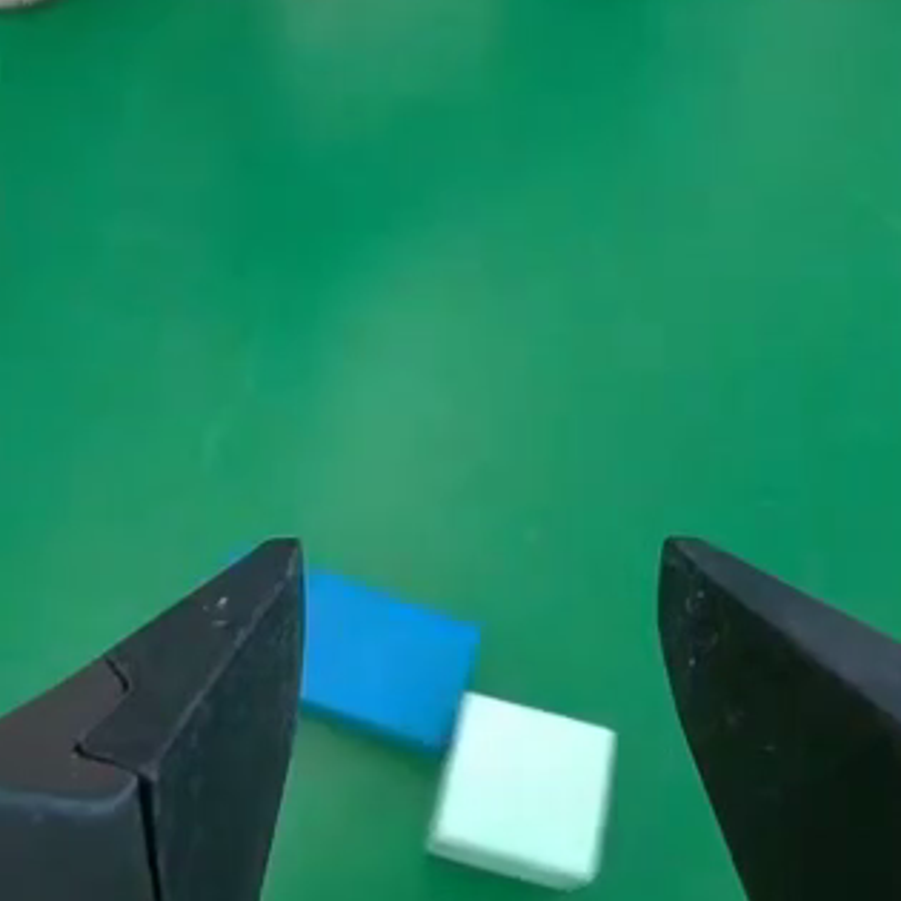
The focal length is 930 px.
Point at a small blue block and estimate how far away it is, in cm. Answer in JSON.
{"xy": [384, 673], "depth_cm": 20.4}
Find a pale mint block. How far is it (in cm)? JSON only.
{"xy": [524, 788], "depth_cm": 17.9}
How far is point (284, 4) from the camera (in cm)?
33.4
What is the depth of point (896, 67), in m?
0.334
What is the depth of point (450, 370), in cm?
26.0
